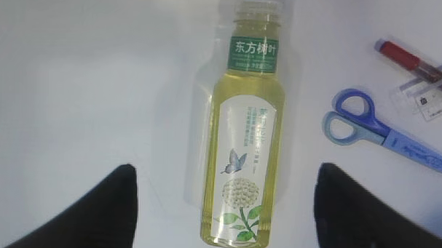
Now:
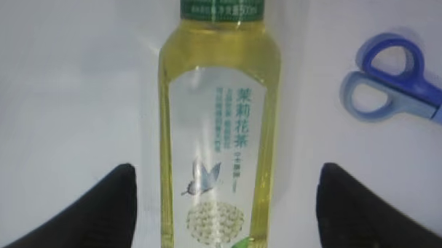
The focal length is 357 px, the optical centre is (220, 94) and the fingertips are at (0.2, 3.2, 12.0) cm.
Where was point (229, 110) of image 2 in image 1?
[254, 121]
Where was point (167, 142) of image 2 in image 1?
[215, 139]
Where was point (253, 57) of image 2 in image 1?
[269, 92]
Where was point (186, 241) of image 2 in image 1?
[220, 205]
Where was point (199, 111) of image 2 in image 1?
[236, 120]
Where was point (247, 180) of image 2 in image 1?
[262, 166]
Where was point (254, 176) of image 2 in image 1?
[266, 164]
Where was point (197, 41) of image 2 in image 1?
[238, 81]
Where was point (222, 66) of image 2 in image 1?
[251, 95]
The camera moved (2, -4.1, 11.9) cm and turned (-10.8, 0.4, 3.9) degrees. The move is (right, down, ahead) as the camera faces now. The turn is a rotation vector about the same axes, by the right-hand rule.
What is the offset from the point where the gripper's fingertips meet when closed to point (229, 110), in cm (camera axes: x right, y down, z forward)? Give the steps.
Same point in image 1: (254, 121)
Lens distortion: small
With the camera's turn undone = (254, 121) rotated by (10.8, -0.4, -3.9) degrees = (251, 51)
Shift in y = 51 − 110 = -59 px
Pixels from centre = 51 − 94 = -43 px
Depth = (focal length × move down − pixels from centre × move ahead) ÷ shift = (357 × (-4.1) − (-43) × 11.9) ÷ (-59) = (-1463.7 − (-511.7)) ÷ (-59) = -952 ÷ (-59) = 16.1 cm
Right of the camera = (x − centre x) × depth ÷ focal length = (229 − 220) × 16.1 ÷ 357 = 0.4 cm
Down from the camera = (y − centre y) × depth ÷ focal length = (110 − 94) × 16.1 ÷ 357 = 0.7 cm
Offset = (right, down, depth) − fingertips = (0.4, 0.7, 16.1) − (0.2, 3.2, 12.0) = (0.2, -2.5, 4.1) cm
If I closed now, would that point be between the fingertips? no
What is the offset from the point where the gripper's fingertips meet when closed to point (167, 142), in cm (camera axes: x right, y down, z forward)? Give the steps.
Same point in image 1: (215, 139)
Lens distortion: small
With the camera's turn undone = (215, 139) rotated by (10.8, -0.4, -3.9) degrees = (213, 72)
Shift in y = 72 − 142 = -70 px
Pixels from centre = 72 − 94 = -22 px
Depth = (focal length × move down − pixels from centre × move ahead) ÷ shift = (357 × (-4.1) − (-22) × 11.9) ÷ (-70) = (-1463.7 − (-261.8)) ÷ (-70) = -1201.9 ÷ (-70) = 17.2 cm
Right of the camera = (x − centre x) × depth ÷ focal length = (167 − 220) × 17.2 ÷ 357 = -2.6 cm
Down from the camera = (y − centre y) × depth ÷ focal length = (142 − 94) × 17.2 ÷ 357 = 2.3 cm
Offset = (right, down, depth) − fingertips = (-2.6, 2.3, 17.2) − (0.2, 3.2, 12.0) = (-2.8, -0.9, 5.2) cm
If I closed now, would that point be between the fingertips? no
